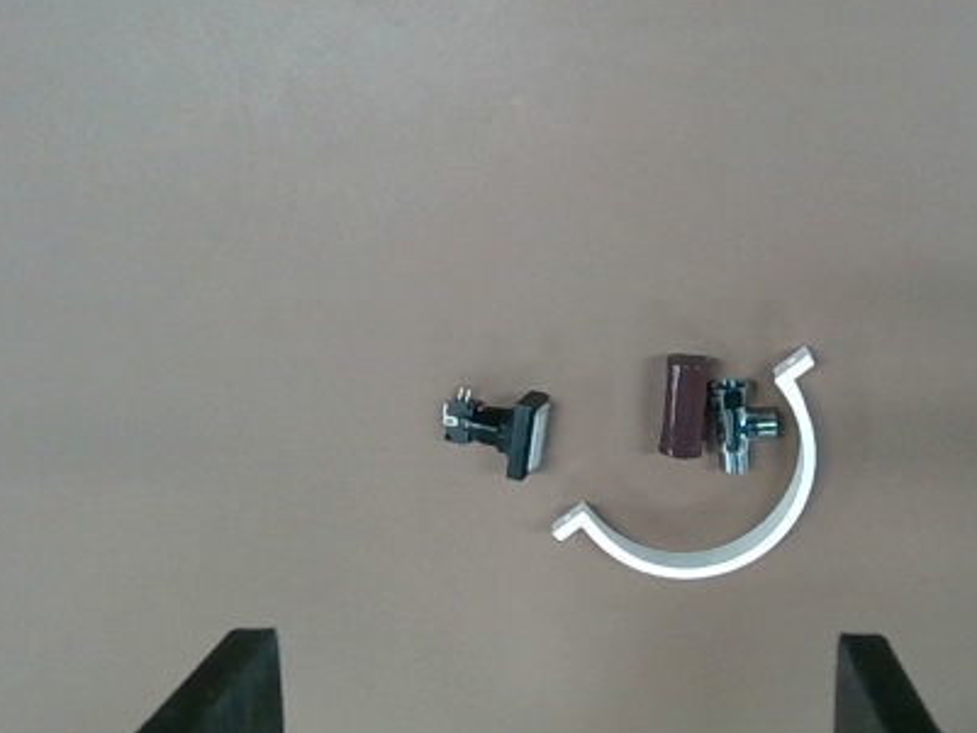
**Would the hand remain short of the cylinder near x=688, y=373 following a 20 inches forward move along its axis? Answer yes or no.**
No.

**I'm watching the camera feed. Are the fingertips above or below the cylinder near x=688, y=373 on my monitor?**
Below.

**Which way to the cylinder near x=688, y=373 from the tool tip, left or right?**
Right.

